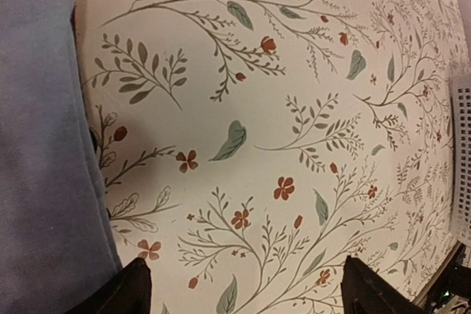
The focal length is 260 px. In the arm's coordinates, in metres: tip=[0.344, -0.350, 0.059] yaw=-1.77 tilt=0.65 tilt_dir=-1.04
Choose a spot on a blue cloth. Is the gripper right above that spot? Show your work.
Blue cloth: at (54, 274)
Spot straight below the gripper: (197, 227)
Offset right in the picture ≈ -0.078 m
Offset up in the picture ≈ -0.008 m
Picture right, in the arm's axes = (cos(yaw), sin(yaw)) = (cos(-1.77), sin(-1.77)) = (-0.198, -0.980)
Picture up, in the arm's axes = (-sin(yaw), cos(yaw)) = (0.980, -0.198)
Move = offset right × picture right + offset up × picture up = -0.078 × (-0.198, -0.980) + (-0.008) × (0.980, -0.198) = (0.008, 0.078) m
Target = tip + move = (0.344, -0.350) + (0.008, 0.078) = (0.352, -0.272) m
Distance to move = √(0.008² + 0.078²) = 0.078 m
Lined up (within 0.02 m)? 0.078 ≥ 0.02, so no
